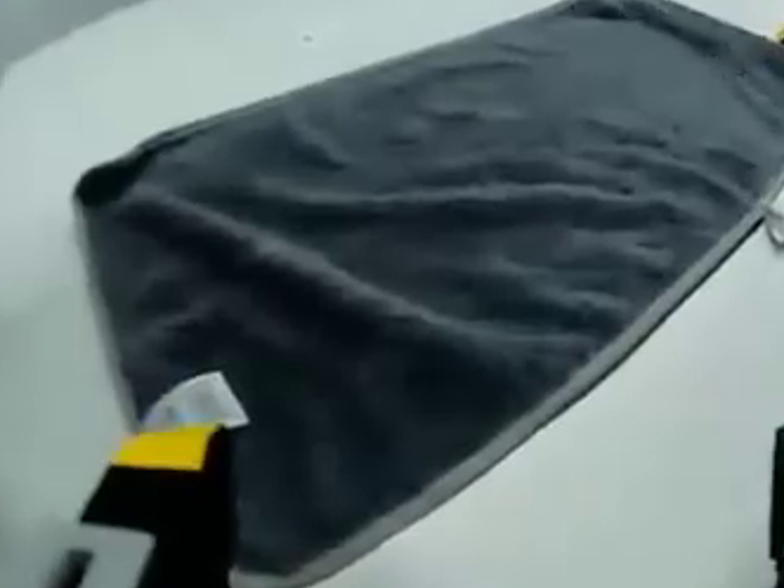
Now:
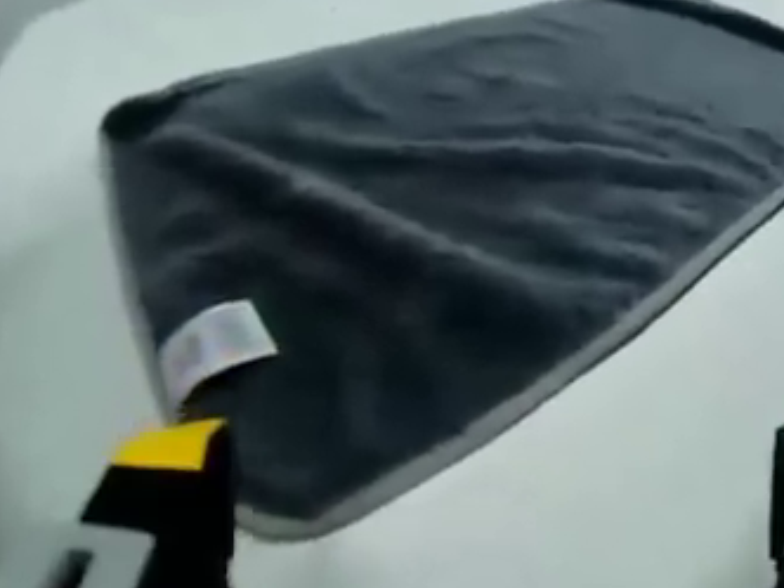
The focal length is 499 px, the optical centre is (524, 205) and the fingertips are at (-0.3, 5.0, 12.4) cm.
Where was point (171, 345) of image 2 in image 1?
[152, 415]
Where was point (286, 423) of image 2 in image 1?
[261, 486]
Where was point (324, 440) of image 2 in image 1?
[297, 501]
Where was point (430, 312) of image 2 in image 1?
[391, 375]
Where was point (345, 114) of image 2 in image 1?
[307, 166]
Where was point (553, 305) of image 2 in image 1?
[509, 365]
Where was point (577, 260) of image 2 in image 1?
[534, 313]
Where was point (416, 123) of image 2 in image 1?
[377, 172]
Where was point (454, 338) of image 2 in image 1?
[415, 400]
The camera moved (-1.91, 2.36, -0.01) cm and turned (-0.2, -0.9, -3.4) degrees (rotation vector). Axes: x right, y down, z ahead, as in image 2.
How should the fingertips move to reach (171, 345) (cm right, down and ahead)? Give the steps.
In image 1: (152, 415)
Lens distortion: too large to triangulate
Depth by eye ≈ 16.0 cm
Right of the camera ≈ -14.5 cm
Down from the camera ≈ 5.8 cm
From the fingertips = (right, down, depth) − fingertips = (-14.5, 5.8, 16.0) − (-0.3, 5.0, 12.4) = (-14.2, 0.8, 3.6) cm
Between the fingers? no
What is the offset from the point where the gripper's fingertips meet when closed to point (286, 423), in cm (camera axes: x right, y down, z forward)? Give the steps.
In image 1: (261, 486)
Lens distortion: too large to triangulate
Depth by eye ≈ 15.0 cm
Right of the camera ≈ -8.4 cm
Down from the camera ≈ 7.8 cm
From the fingertips = (right, down, depth) − fingertips = (-8.4, 7.8, 15.0) − (-0.3, 5.0, 12.4) = (-8.1, 2.8, 2.6) cm
Between the fingers? no
